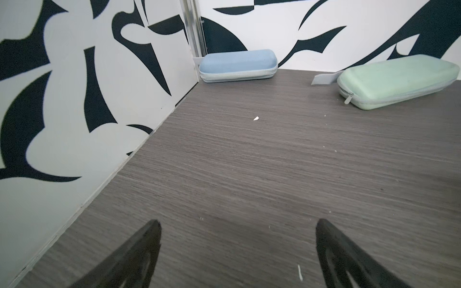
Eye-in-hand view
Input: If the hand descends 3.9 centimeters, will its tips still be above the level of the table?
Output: yes
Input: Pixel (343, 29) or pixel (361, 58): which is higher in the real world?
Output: pixel (343, 29)
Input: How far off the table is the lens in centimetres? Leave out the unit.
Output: 17.6
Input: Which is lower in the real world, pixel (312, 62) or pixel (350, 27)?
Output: pixel (312, 62)
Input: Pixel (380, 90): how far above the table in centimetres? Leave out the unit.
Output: 3.2
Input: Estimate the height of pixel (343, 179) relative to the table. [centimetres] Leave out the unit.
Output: 0.0
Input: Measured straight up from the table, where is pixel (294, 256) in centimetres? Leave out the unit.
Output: 0.0
